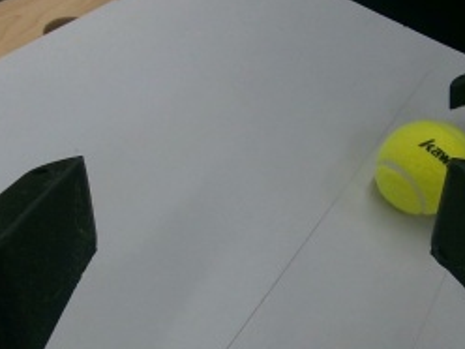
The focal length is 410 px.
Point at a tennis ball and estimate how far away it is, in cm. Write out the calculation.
Location: (419, 149)
Edges: (389, 202), (450, 124)
Size in pixels = √((450 − 389)² + (202 − 124)²) = 99 px
Physical size ≈ 6.5 cm
Distance from the camera = focal length × physical size / size in pixels = 410 × 6.5 / 99 = 26.9 cm
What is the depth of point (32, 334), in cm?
7.3
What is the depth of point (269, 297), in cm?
25.6
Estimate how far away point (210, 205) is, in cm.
28.9
